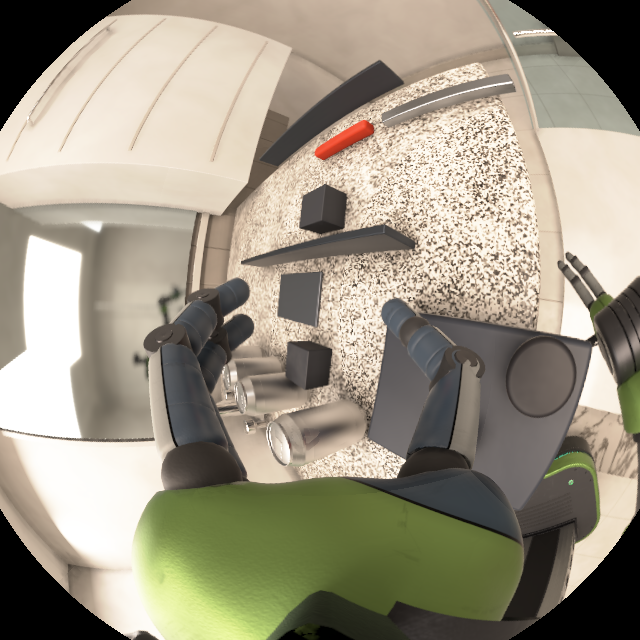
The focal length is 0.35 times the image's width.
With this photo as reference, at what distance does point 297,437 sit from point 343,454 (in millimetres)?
145

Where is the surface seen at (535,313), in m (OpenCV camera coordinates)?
(0.181, -0.005, 0.126)

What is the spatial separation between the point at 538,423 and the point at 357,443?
24.2 cm

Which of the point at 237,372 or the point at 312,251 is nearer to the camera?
the point at 312,251

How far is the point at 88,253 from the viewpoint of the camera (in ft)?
1.56

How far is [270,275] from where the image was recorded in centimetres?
51.1

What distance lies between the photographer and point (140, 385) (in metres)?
0.66

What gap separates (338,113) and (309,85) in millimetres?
1350

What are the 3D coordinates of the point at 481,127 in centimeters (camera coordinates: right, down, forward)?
(17.8, -21.2, 13.3)

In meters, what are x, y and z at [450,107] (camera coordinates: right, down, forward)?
(0.163, -0.266, 0.154)

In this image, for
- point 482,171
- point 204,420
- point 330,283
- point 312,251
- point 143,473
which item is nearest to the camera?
point 204,420

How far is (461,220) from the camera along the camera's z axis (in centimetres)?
17.7

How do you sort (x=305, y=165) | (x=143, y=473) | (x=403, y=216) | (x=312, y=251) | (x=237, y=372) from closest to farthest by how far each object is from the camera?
1. (x=403, y=216)
2. (x=312, y=251)
3. (x=237, y=372)
4. (x=305, y=165)
5. (x=143, y=473)

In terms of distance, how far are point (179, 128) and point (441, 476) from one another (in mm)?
756

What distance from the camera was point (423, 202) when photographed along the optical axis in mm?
210

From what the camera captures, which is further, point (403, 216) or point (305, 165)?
point (305, 165)

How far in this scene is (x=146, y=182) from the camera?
426 millimetres

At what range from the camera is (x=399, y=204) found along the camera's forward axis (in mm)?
236

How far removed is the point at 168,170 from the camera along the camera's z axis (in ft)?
1.29

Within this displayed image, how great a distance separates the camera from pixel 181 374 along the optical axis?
0.05 meters

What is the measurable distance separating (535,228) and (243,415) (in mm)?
708

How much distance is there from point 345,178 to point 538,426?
0.39 m

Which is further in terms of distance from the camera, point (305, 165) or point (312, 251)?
point (305, 165)
